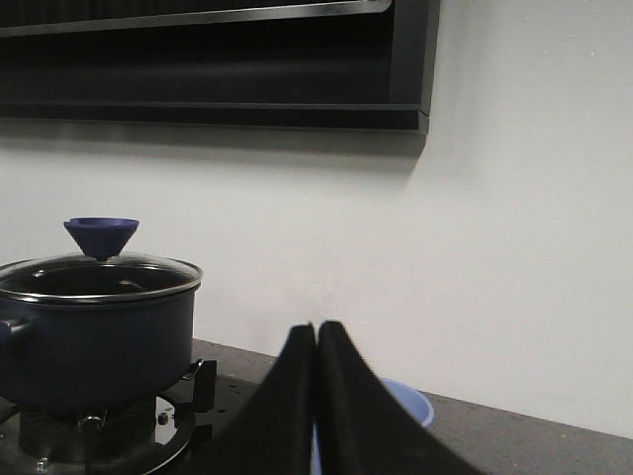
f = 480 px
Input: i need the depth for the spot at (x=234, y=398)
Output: 52.3 centimetres
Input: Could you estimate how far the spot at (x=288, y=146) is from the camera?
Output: 63.8 centimetres
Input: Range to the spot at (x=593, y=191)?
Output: 50.9 centimetres
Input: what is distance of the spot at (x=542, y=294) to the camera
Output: 53.4 centimetres
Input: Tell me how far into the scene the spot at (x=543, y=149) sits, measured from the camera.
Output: 52.4 centimetres
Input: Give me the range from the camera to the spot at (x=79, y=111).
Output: 68.5 centimetres
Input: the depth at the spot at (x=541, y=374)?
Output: 54.1 centimetres
